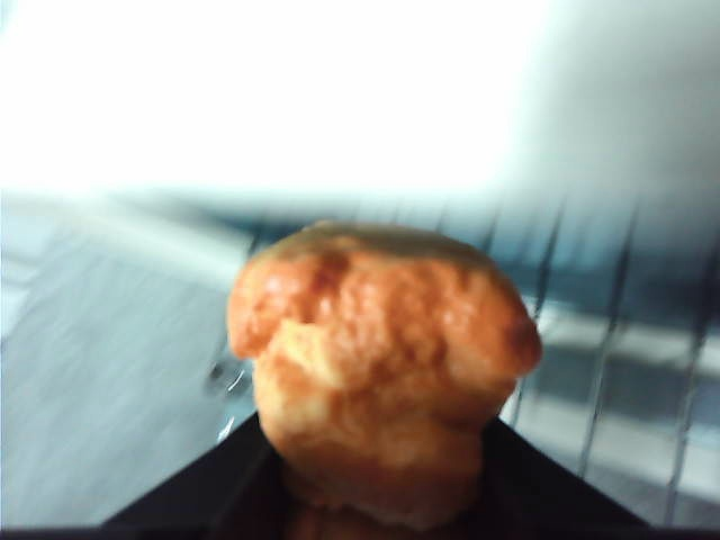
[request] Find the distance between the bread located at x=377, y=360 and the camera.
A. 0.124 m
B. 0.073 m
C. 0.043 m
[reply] B
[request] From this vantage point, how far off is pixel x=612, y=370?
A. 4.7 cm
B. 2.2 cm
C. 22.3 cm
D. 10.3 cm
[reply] C
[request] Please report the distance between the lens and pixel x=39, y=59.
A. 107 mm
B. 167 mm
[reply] B
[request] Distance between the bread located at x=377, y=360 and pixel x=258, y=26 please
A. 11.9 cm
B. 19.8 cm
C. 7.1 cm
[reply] A
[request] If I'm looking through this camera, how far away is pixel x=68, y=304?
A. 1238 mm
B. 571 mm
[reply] B
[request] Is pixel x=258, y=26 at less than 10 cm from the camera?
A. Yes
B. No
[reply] B
